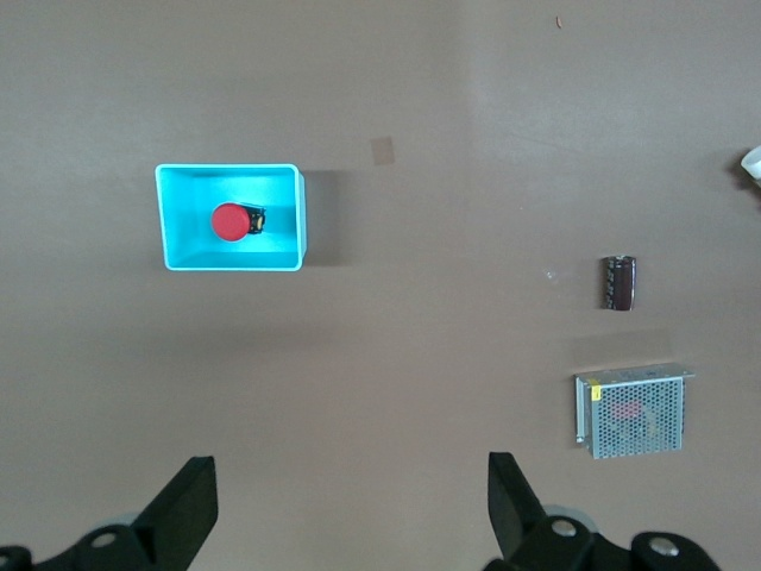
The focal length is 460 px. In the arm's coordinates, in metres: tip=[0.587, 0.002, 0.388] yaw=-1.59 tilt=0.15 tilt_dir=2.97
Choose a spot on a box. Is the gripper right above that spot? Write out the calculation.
Box: pixel (302, 215)
Going straight down, the gripper lands at: (383, 262)
Offset right in the picture ≈ -0.087 m
Offset up in the picture ≈ 0.060 m
Picture right, in the arm's axes = (cos(yaw), sin(yaw)) = (cos(-1.59), sin(-1.59)) = (-0.019, -1.000)
Picture up, in the arm's axes = (-sin(yaw), cos(yaw)) = (1.000, -0.019)
Move = offset right × picture right + offset up × picture up = -0.087 × (-0.019, -1.000) + 0.060 × (1.000, -0.019) = (0.062, 0.086) m
New position = tip + move = (0.587, 0.002) + (0.062, 0.086) = (0.649, 0.088) m
Distance to move = √(0.062² + 0.086²) = 0.106 m
Lined up (within 0.02 m)? 0.106 ≥ 0.02, so no
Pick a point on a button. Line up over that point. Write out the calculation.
Button: pixel (230, 223)
Going straight down, the gripper lands at: (383, 262)
Offset right in the picture ≈ -0.153 m
Offset up in the picture ≈ 0.058 m
Picture right, in the arm's axes = (cos(yaw), sin(yaw)) = (cos(-1.59), sin(-1.59)) = (-0.019, -1.000)
Picture up, in the arm's axes = (-sin(yaw), cos(yaw)) = (1.000, -0.019)
Move = offset right × picture right + offset up × picture up = -0.153 × (-0.019, -1.000) + 0.058 × (1.000, -0.019) = (0.061, 0.152) m
New position = tip + move = (0.587, 0.002) + (0.061, 0.152) = (0.648, 0.154) m
Distance to move = √(0.061² + 0.152²) = 0.164 m
Lined up to begin with (within 0.02 m)? 0.164 ≥ 0.02, so no
